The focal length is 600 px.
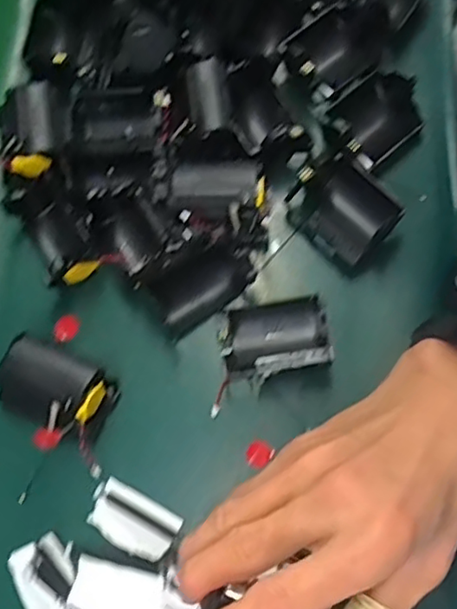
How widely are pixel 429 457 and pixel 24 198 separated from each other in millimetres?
338

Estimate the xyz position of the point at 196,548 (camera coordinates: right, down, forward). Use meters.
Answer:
(-0.014, 0.110, 0.270)

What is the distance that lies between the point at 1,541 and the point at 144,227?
22.9 centimetres

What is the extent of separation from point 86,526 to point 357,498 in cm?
22.0

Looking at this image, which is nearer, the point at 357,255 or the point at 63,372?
the point at 63,372

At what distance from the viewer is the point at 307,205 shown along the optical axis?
1.429 ft

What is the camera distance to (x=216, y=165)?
1.434 ft

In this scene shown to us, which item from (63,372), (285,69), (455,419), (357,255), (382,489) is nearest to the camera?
(382,489)

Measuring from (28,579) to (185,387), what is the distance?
0.500 feet

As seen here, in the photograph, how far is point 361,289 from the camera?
436mm

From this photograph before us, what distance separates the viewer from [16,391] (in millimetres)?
396

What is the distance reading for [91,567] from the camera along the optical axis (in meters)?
0.373

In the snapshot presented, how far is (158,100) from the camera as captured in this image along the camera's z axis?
443 mm

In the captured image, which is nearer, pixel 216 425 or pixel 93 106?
pixel 216 425

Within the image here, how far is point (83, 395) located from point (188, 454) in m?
0.080

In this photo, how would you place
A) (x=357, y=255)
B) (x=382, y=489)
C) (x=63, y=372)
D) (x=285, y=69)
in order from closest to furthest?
(x=382, y=489)
(x=63, y=372)
(x=357, y=255)
(x=285, y=69)

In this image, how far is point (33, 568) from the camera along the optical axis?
37.7cm

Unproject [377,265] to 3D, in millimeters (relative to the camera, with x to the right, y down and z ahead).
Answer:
(108, -28, 436)

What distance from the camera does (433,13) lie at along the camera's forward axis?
49.5 cm

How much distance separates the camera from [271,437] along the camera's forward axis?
15.48 inches

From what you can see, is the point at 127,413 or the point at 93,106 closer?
the point at 127,413

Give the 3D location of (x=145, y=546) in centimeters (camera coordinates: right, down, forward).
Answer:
(-5.1, 15.0, 37.3)

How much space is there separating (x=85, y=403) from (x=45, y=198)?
0.523 feet
